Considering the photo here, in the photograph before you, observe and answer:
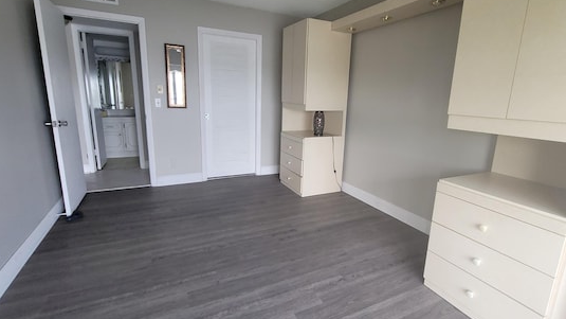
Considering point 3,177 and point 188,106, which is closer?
point 3,177

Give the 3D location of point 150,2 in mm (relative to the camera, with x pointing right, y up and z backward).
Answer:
(-1688, 2010, -3668)

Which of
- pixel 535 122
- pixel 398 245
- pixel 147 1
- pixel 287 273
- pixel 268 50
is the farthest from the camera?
pixel 268 50

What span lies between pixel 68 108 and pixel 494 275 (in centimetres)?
413

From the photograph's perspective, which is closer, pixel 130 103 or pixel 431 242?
pixel 431 242

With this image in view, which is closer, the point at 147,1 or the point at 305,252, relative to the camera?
the point at 305,252

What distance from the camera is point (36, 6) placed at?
2551 millimetres

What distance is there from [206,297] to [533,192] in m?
2.19

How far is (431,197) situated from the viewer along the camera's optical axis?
8.97 feet

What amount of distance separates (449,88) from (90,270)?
3.32 meters

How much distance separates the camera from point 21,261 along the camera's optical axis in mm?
2223

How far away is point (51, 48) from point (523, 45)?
3778 millimetres

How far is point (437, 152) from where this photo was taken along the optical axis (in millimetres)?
2642

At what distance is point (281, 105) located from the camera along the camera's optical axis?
455 centimetres

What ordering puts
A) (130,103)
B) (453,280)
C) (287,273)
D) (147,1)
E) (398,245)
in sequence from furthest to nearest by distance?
(130,103) → (147,1) → (398,245) → (287,273) → (453,280)

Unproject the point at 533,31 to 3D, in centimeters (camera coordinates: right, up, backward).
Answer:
(130, 66, -139)

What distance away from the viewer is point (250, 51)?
14.3 feet

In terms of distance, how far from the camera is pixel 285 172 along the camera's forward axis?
4308 millimetres

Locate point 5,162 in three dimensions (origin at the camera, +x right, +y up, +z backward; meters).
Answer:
(-2.01, -0.02, -2.14)

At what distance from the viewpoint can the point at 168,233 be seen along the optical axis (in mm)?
2782

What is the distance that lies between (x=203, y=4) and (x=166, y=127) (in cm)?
178

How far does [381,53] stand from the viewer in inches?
127

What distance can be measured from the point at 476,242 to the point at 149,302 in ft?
6.93
